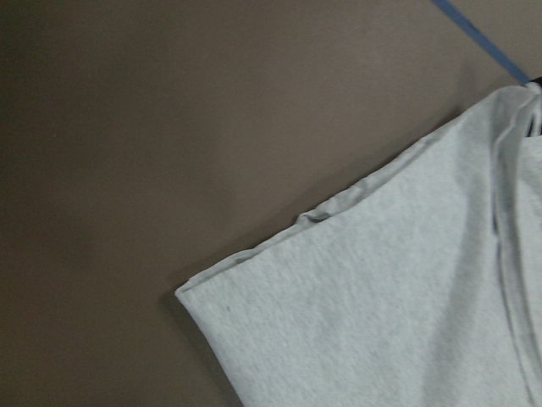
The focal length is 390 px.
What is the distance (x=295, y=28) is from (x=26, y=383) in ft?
0.834

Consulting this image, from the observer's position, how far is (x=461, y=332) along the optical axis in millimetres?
307

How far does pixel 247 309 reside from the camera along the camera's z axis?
23.4 centimetres

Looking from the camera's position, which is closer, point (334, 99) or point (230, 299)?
point (230, 299)

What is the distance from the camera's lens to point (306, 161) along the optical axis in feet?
0.843

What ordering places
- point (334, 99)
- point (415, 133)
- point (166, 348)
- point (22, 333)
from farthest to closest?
point (415, 133) → point (334, 99) → point (166, 348) → point (22, 333)

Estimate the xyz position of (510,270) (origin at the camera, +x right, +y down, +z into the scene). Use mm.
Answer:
(199, 54, 327)

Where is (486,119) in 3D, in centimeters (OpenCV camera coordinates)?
(16.5, -6.6, 30.1)

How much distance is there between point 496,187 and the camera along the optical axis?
315 millimetres

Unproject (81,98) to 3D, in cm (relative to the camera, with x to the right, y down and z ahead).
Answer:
(-10.0, -5.6, 20.7)

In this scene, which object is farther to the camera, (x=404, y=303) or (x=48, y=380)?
(x=404, y=303)

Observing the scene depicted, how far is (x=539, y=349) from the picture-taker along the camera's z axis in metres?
0.344

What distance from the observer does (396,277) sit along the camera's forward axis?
267 millimetres

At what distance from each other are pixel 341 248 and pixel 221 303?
0.266ft

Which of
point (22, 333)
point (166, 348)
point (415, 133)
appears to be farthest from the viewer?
point (415, 133)

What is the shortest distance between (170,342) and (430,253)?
0.611ft

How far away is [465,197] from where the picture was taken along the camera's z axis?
11.56 inches

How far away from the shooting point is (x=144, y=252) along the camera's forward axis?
0.733 feet

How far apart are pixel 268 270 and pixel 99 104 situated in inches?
5.18

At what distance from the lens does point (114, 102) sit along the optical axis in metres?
0.213

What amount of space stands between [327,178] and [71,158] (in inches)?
6.03

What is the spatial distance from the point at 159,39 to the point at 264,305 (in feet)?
0.541
